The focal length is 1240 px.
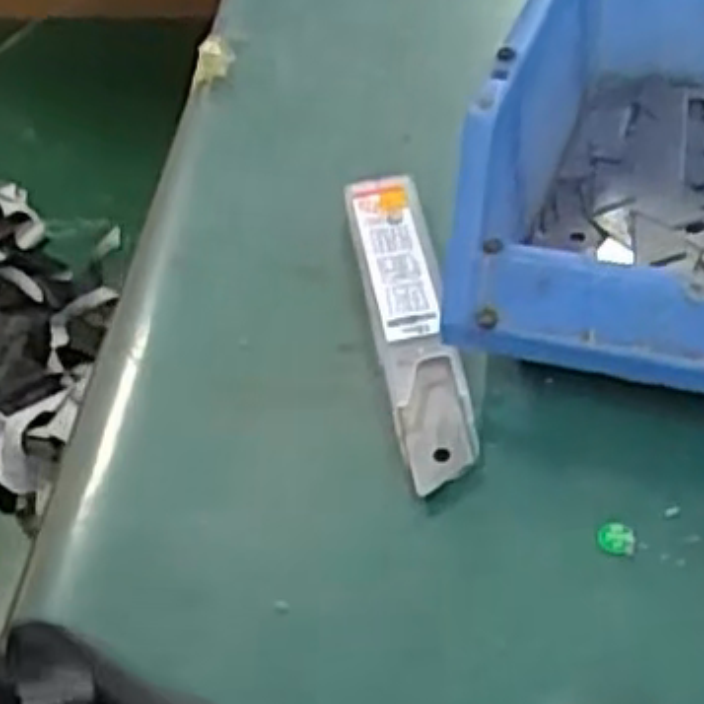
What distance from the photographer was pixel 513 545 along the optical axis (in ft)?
1.128

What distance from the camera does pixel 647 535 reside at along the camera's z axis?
0.336 metres

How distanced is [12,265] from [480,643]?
122.0 centimetres

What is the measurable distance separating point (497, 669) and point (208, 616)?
0.263 ft

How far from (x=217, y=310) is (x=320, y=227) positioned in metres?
0.048

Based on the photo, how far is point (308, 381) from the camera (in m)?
0.398

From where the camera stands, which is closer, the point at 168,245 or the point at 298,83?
the point at 168,245

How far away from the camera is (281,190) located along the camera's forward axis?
0.452 meters

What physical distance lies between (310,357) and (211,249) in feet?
0.201

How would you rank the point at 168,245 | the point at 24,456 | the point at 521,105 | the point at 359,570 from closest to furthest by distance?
the point at 359,570, the point at 521,105, the point at 168,245, the point at 24,456

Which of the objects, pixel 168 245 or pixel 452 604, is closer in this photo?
pixel 452 604

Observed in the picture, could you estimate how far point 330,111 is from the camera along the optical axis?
483 mm

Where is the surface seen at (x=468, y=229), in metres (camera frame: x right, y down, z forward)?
(0.034, -0.035, 0.357)

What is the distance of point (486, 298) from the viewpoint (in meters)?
0.359

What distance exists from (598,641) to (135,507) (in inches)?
5.38

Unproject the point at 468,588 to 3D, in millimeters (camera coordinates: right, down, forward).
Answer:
(32, 64, 336)

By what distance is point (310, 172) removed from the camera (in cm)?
45.7

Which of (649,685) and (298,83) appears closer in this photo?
(649,685)

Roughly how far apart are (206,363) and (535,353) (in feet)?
0.366

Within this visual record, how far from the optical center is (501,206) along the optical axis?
0.375 metres

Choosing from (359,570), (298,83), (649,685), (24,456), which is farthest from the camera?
(24,456)

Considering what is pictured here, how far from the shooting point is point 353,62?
491 millimetres

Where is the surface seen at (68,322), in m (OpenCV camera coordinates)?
(-0.319, -0.034, 1.430)
